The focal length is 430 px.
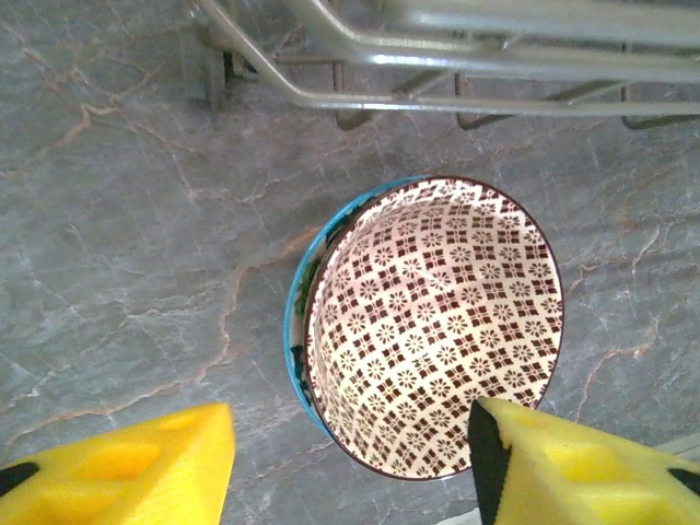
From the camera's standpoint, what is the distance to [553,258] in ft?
0.59

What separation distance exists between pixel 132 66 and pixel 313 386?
6.15 inches

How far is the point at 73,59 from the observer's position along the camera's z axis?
0.18 m

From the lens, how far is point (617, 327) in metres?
0.29

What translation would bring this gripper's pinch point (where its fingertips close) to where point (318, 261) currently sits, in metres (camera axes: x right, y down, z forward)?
(-0.011, -0.035, 0.068)

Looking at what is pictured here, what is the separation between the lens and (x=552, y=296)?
7.24 inches

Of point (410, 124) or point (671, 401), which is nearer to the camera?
point (410, 124)

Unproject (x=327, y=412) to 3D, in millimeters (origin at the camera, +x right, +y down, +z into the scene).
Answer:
(-6, 53, 151)

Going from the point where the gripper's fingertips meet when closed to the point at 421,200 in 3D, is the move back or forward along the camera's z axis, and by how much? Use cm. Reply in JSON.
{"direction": "forward", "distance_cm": 7.5}

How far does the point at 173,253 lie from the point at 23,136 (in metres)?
0.07

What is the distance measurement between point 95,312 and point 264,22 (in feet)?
0.50

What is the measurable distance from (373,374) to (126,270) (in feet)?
0.40

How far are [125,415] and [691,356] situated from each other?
384mm

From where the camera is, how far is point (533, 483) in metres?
0.06

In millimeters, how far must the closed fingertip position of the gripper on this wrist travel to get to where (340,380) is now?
97

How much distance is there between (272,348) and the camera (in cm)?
21.6

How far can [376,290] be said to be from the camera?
20.9 cm

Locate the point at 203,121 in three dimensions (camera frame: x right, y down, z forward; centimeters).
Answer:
(-6.5, -6.5, 19.7)

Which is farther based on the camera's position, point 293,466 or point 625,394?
point 625,394

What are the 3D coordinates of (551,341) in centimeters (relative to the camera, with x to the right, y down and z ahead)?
(9.0, 3.4, 18.6)

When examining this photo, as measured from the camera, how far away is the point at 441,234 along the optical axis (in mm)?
202

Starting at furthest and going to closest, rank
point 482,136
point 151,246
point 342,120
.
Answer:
1. point 482,136
2. point 342,120
3. point 151,246

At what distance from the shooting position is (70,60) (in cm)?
17.8

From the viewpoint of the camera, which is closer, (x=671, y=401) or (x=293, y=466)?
(x=293, y=466)

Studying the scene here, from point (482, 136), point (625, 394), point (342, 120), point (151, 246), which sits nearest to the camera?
point (151, 246)

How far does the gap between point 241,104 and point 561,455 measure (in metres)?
0.19

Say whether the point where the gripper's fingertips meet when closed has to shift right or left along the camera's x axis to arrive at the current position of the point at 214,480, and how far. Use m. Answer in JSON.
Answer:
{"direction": "left", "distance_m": 0.026}
